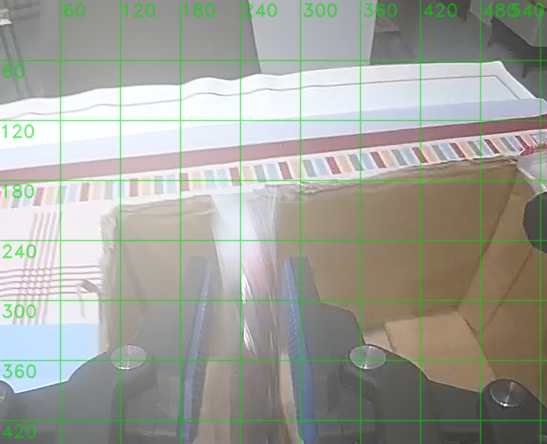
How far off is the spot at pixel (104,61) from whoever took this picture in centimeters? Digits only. 73.9
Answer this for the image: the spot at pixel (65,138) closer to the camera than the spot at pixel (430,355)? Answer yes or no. No
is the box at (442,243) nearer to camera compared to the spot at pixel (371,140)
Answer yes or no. Yes
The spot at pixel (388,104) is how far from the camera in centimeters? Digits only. 53.8
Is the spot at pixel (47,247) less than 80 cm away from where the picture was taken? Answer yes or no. Yes
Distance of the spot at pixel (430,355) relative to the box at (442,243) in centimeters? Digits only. 9.0
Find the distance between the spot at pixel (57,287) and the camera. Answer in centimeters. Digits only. 34.6
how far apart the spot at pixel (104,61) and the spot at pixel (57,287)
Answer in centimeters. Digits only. 53.0
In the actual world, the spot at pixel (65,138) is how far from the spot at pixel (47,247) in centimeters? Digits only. 16.3
